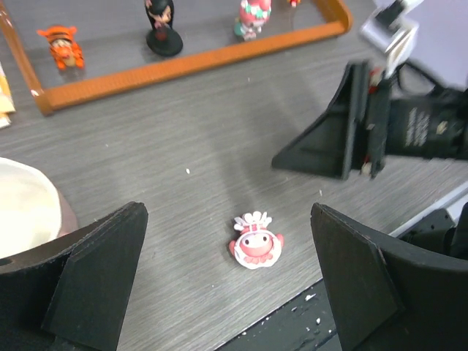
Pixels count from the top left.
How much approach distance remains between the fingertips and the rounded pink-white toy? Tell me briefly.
Roughly 0.059 metres ahead of the tips.
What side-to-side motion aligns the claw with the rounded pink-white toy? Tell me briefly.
Should be 0.029 metres right.
